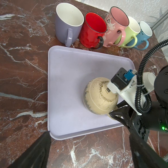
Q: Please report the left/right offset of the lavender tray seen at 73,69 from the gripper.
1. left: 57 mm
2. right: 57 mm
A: 1. left: 57 mm
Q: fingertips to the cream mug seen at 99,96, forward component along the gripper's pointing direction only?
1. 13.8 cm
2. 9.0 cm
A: 1. 13.8 cm
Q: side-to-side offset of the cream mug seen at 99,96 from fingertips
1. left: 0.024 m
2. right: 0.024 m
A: 2. right: 0.024 m
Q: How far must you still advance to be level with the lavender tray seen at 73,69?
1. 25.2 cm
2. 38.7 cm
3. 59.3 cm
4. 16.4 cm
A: 1. 25.2 cm
